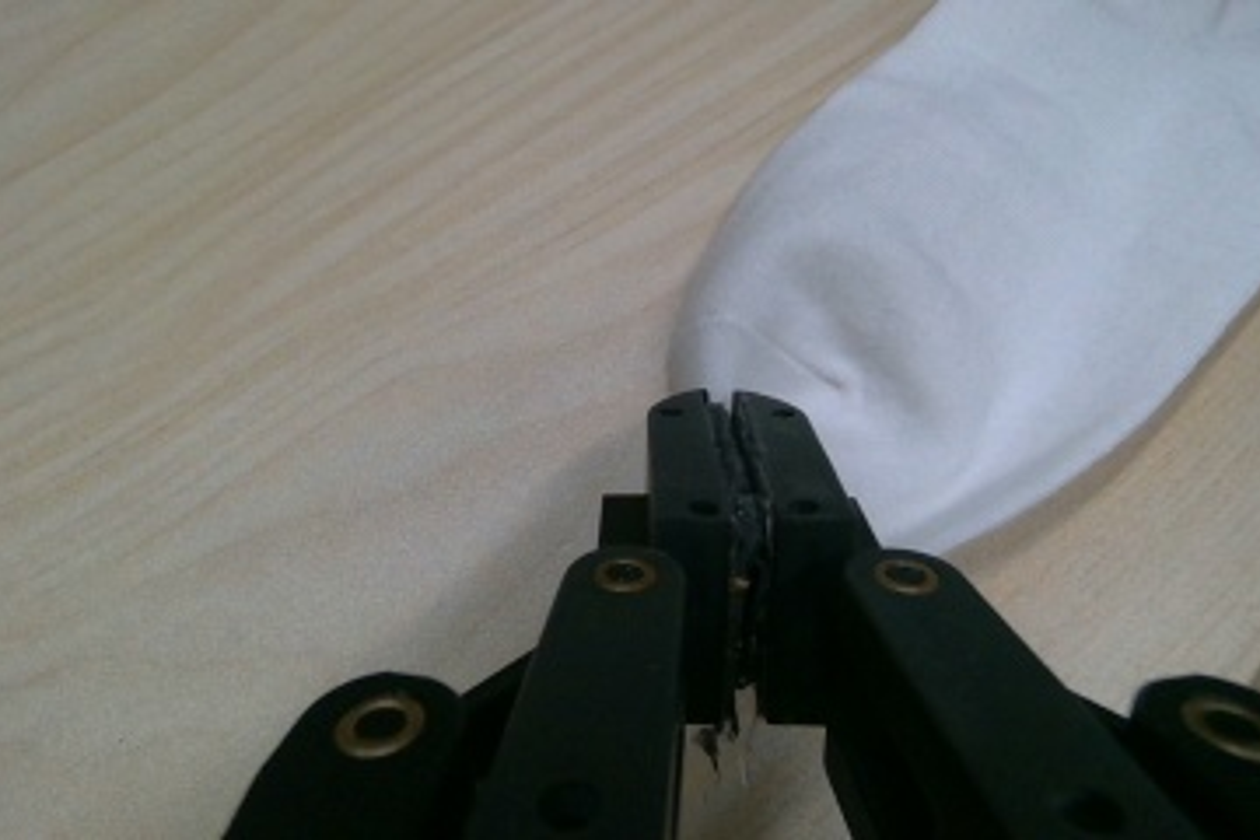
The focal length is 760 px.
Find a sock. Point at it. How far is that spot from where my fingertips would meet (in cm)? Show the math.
Where the fingertips would meet: at (727, 463), depth ≈ 11.2 cm
Sock: at (995, 250), depth ≈ 11.6 cm
Ahead = object depth - fingertip depth = 11.6 - 11.2 = 0.4 cm
Right of the fingertips ≈ 4.2 cm
Down from the fingertips ≈ -3.3 cm
Straight-line distance = sqrt(ahead^2 + right^2 + down^2) = sqrt(0.4^2 + 4.2^2 + (-3.3)^2) = 5.4 cm
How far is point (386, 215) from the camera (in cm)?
13.3
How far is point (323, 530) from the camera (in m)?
0.109
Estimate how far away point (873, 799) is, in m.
0.067
